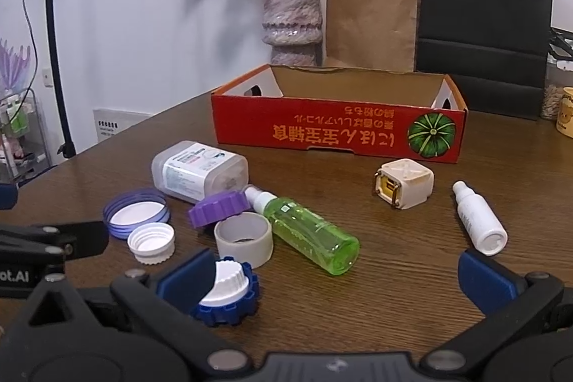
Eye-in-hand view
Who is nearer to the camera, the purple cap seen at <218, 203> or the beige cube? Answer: the purple cap
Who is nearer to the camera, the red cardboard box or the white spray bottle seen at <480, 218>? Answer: the white spray bottle
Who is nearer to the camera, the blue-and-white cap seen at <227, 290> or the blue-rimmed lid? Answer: the blue-and-white cap
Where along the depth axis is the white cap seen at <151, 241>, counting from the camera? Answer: about 10.8 inches
